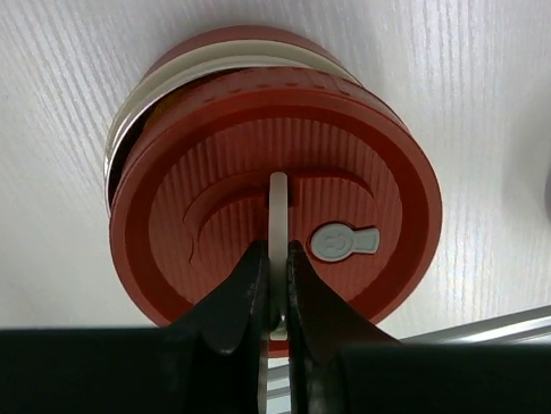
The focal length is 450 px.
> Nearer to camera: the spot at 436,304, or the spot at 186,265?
spot at 186,265
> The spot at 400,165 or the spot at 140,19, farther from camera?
spot at 140,19
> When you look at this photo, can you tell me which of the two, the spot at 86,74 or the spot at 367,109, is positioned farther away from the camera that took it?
spot at 86,74
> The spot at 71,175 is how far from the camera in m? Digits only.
0.216
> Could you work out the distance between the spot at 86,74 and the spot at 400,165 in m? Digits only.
0.138
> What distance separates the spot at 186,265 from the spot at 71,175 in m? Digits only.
0.099
